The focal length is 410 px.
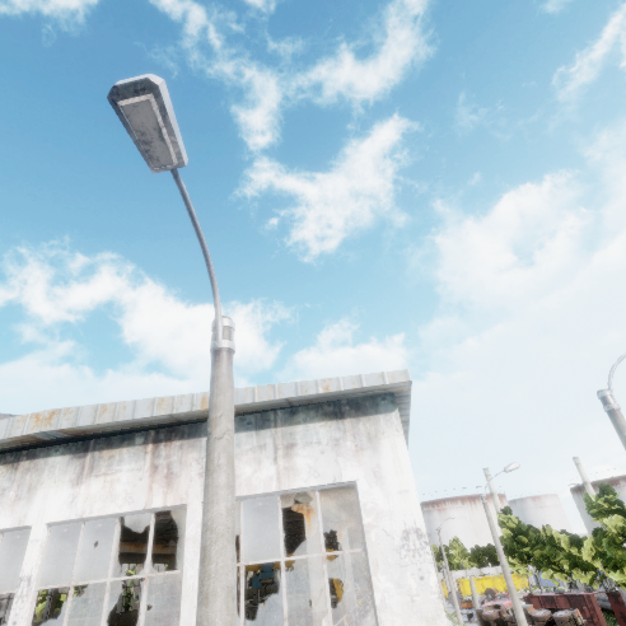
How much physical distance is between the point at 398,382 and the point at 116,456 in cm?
763

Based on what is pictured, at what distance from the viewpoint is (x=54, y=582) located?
21991 millimetres

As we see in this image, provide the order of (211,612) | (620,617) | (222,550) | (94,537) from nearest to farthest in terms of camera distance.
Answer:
(211,612) → (222,550) → (94,537) → (620,617)

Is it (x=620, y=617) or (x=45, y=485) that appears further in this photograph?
(x=620, y=617)

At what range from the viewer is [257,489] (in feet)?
32.8

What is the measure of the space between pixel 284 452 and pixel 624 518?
36.7 meters

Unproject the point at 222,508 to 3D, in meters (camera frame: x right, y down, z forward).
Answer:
(-0.83, 1.74, 3.81)

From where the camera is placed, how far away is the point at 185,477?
10.4 m

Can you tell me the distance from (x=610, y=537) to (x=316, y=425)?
35.5m

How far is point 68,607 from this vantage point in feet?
31.6

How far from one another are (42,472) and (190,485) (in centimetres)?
432

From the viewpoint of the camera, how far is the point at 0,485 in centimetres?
1116

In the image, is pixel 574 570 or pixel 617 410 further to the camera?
pixel 574 570

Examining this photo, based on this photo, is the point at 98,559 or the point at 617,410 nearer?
the point at 617,410

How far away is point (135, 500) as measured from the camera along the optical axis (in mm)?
10350

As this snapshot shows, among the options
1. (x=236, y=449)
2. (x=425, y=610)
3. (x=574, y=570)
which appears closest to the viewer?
(x=425, y=610)

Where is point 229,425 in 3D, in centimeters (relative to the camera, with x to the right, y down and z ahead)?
(-86, 113, 423)

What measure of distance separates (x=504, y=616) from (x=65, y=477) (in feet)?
113

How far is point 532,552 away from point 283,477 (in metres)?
50.8

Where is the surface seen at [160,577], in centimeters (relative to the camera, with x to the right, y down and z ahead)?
(-1508, 2579, 4207)

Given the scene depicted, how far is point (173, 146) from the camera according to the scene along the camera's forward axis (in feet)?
12.6

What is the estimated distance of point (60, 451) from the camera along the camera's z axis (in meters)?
11.3

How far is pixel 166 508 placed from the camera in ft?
33.8
